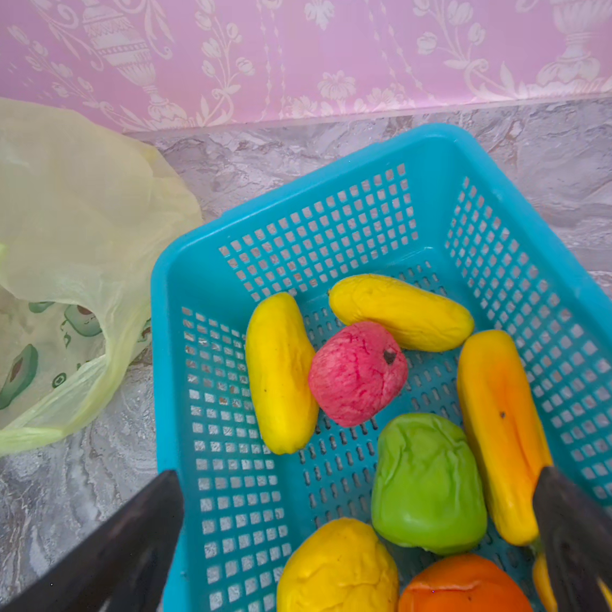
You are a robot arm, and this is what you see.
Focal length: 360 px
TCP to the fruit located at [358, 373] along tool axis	131 millimetres
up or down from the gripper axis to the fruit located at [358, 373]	down
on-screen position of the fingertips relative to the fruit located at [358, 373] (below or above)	below
